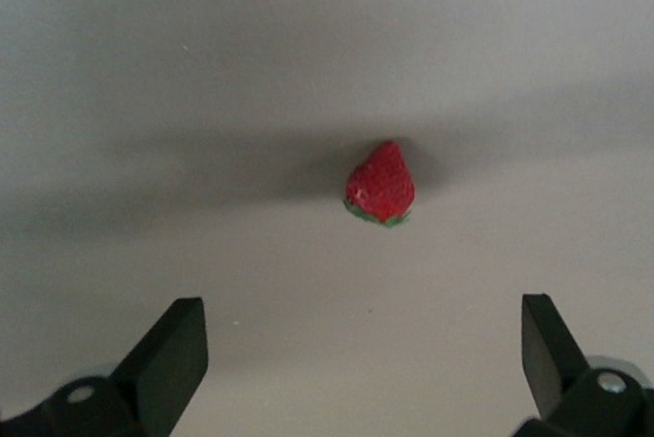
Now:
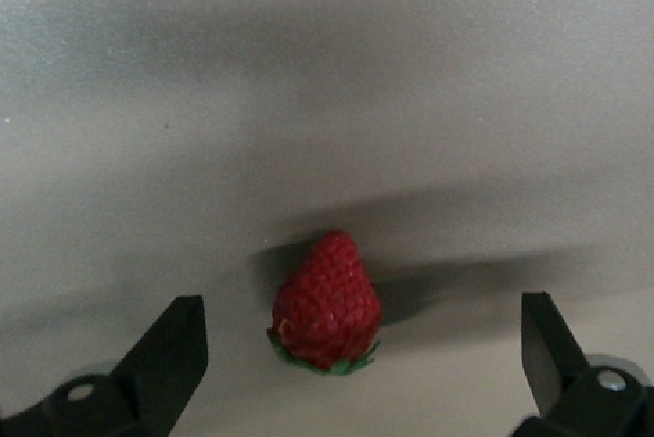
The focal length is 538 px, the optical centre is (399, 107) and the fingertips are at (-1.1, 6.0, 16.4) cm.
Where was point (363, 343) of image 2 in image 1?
[404, 210]
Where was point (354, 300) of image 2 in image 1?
[400, 184]
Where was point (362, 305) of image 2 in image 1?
[406, 188]
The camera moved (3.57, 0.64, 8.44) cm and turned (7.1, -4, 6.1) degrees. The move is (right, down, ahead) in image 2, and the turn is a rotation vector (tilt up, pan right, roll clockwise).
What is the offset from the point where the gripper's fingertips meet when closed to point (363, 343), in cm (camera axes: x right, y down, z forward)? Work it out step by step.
Same point in image 1: (404, 210)
Lens distortion: small
Corrected for the turn = (404, 210) rotated by (-7.1, 4, -6.1) degrees = (457, 278)
Parallax in x = 457 - 363 = 94 px
Pixels from centre = 457 - 399 = 58 px
Depth = (focal length * move right - pixels from centre * move ahead) / parallax = (538 * 3.57 - 58 * 8.44) / 94 = (1920.66 - 489.52) / 94 = 1431.14 / 94 = 15.2 cm
Right of the camera = (x - centre x) * depth / focal length = (363 - 399) * 15.2 / 538 = -1.0 cm
Down from the camera = (y - centre y) * depth / focal length = (343 - 107) * 15.2 / 538 = 6.7 cm
Offset = (right, down, depth) - fingertips = (-1.0, 6.7, 15.2) - (-1.1, 6.0, 16.4) = (0.1, 0.7, -1.2) cm
Between the fingers? yes
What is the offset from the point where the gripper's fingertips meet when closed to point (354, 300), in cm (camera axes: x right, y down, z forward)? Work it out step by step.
Same point in image 1: (400, 184)
Lens distortion: small
Corrected for the turn = (400, 184) rotated by (-7.1, 4, -6.1) degrees = (450, 251)
Parallax in x = 450 - 354 = 96 px
Pixels from centre = 450 - 399 = 51 px
Depth = (focal length * move right - pixels from centre * move ahead) / parallax = (538 * 3.57 - 51 * 8.44) / 96 = (1920.66 - 430.44) / 96 = 1490.22 / 96 = 15.5 cm
Right of the camera = (x - centre x) * depth / focal length = (354 - 399) * 15.5 / 538 = -1.3 cm
Down from the camera = (y - centre y) * depth / focal length = (300 - 107) * 15.5 / 538 = 5.6 cm
Offset = (right, down, depth) - fingertips = (-1.3, 5.6, 15.5) - (-1.1, 6.0, 16.4) = (-0.2, -0.4, -0.9) cm
Between the fingers? yes
